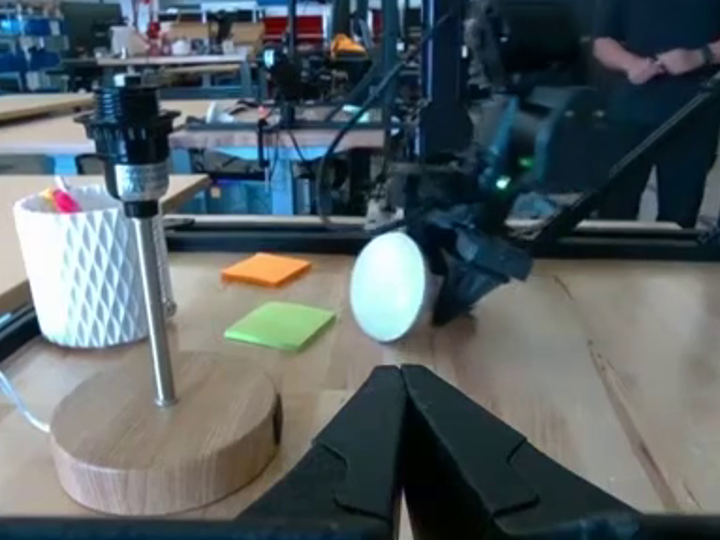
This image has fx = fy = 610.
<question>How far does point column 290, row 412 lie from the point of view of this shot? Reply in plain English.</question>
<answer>About 0.426 m from the camera.</answer>
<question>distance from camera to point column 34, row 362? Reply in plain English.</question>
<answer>About 0.497 m.</answer>
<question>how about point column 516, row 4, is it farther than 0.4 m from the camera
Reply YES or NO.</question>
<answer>YES</answer>
